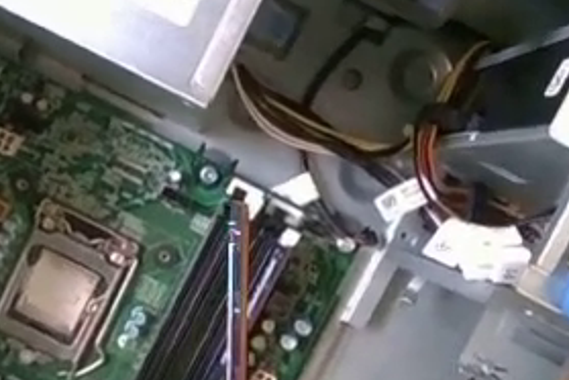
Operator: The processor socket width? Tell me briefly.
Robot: 50 millimetres wide.
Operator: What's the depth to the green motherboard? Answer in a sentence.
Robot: Its depth is about 383 millimetres.
